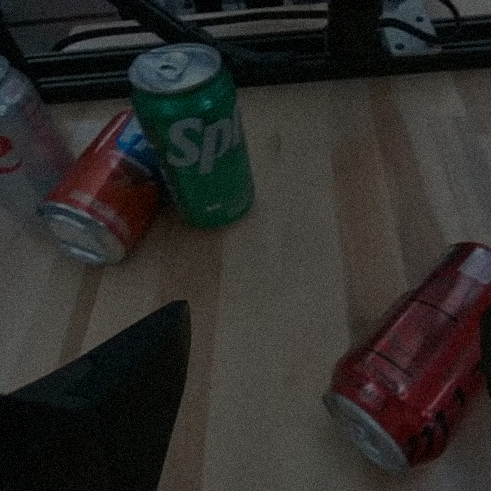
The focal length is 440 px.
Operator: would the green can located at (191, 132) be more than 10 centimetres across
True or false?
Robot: false
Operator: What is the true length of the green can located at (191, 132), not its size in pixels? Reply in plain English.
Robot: It measures roughly 12.6 centimetres.
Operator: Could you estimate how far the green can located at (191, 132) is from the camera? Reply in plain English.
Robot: Estimated at 26.7 centimetres.
